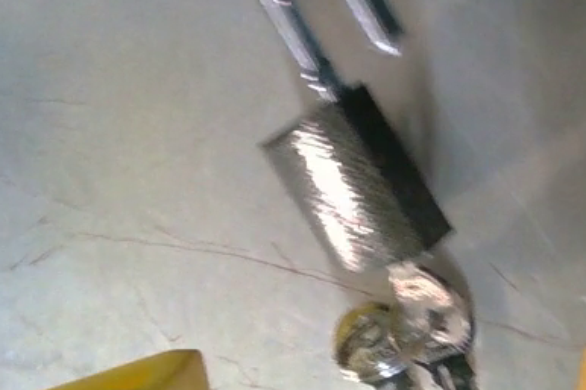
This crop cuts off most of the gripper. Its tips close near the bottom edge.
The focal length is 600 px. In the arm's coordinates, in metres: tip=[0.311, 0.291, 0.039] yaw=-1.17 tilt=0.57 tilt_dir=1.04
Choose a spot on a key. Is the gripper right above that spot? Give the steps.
Key: at (366, 355)
Spot straight below the gripper: (433, 338)
Error right in the picture ≈ -0.014 m
Error up in the picture ≈ -0.005 m
Picture right, in the arm's axes = (cos(yaw), sin(yaw)) = (cos(-1.17), sin(-1.17)) = (0.390, -0.921)
Picture up, in the arm's axes = (-sin(yaw), cos(yaw)) = (0.921, 0.390)
Move = error right × picture right + error up × picture up = -0.014 × (0.390, -0.921) + (-0.005) × (0.921, 0.390) = (-0.010, 0.011) m
New position = tip + move = (0.311, 0.291) + (-0.010, 0.011) = (0.301, 0.302) m
Length of the move = √((-0.010)² + 0.011²) = 0.015 m
Lined up (within 0.02 m)? 0.015 < 0.02, so yes
